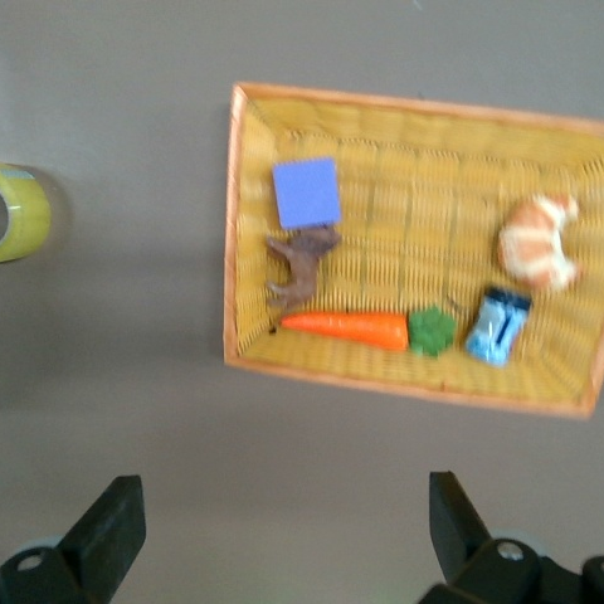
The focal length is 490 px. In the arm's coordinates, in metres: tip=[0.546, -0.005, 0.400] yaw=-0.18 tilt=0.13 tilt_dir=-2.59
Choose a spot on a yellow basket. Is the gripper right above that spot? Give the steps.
Yellow basket: pixel (433, 175)
Spot straight below the gripper: (341, 286)
Error right in the image ~ 0.098 m
Error up in the image ~ 0.120 m
Image right, in the arm's axes = (cos(yaw), sin(yaw)) = (cos(-0.18), sin(-0.18)) = (0.984, -0.179)
Image up, in the arm's axes = (-sin(yaw), cos(yaw)) = (0.179, 0.984)
Move = error right * image right + error up * image up = 0.098 * (0.984, -0.179) + 0.120 * (0.179, 0.984) = (0.118, 0.101) m
Goal = tip + move = (0.546, -0.005) + (0.118, 0.101) = (0.664, 0.096) m
Distance to move = sqrt(0.118**2 + 0.101**2) = 0.155 m
Lined up (within 0.02 m)? 0.155 >= 0.02, so no
